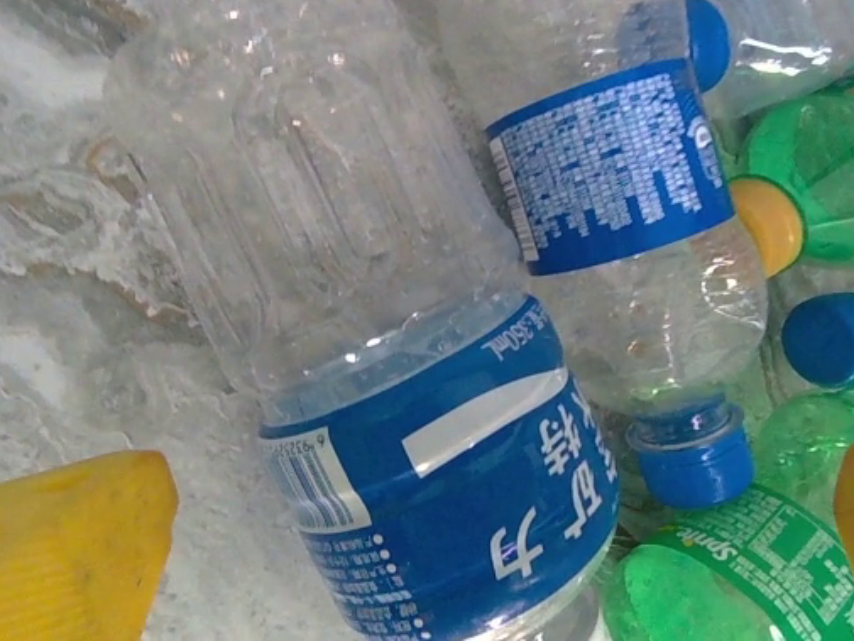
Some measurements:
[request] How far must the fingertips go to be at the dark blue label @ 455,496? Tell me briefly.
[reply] That's about 0.020 m.
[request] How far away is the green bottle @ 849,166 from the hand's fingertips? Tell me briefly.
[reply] Approximately 0.165 m.
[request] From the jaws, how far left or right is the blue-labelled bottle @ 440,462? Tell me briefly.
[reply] Just about 0.010 m to the left.
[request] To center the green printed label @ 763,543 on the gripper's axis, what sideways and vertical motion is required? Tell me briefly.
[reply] The move is 0.065 m to the right and 0.066 m down.
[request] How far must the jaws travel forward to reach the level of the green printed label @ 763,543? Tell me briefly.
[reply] Estimated 0.045 m.
